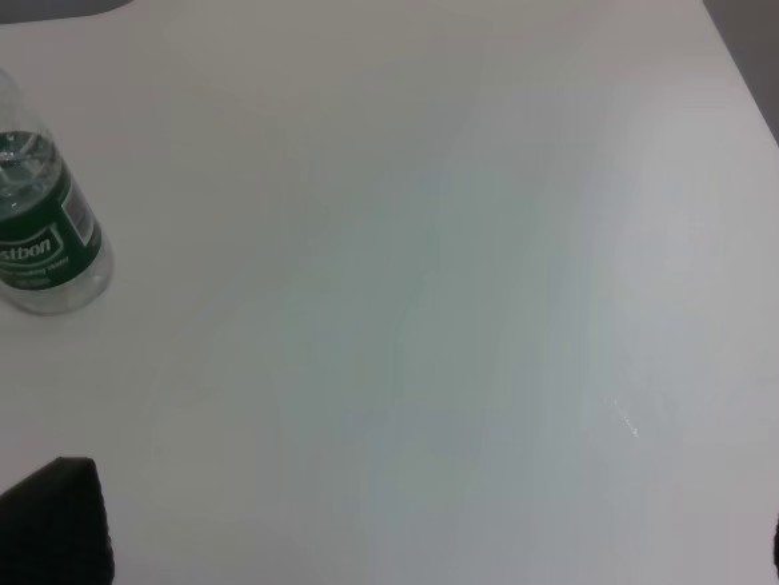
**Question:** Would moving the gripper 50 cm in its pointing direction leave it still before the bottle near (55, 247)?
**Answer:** no

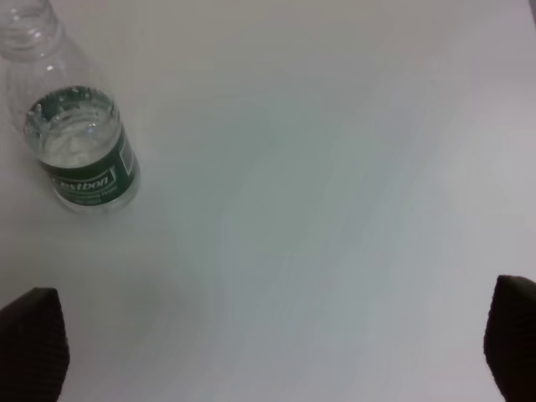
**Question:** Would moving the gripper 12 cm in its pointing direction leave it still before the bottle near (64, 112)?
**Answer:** yes

